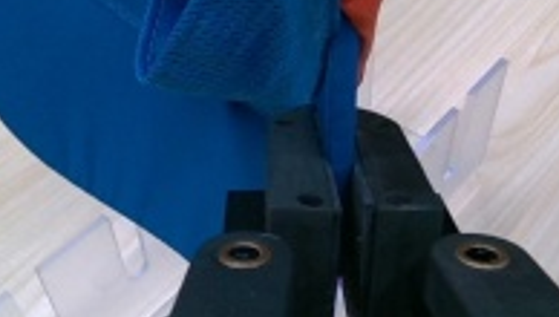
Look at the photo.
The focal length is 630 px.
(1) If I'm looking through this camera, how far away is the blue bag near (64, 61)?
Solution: Looks like 0.172 meters.
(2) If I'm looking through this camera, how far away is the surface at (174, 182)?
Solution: Looks like 0.174 meters.
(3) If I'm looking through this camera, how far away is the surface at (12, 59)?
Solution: Looks like 0.174 meters.
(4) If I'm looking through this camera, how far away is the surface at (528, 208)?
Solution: Looks like 0.284 meters.
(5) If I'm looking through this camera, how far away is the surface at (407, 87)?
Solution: Looks like 0.343 meters.
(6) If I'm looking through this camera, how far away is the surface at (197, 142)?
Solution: Looks like 0.166 meters.
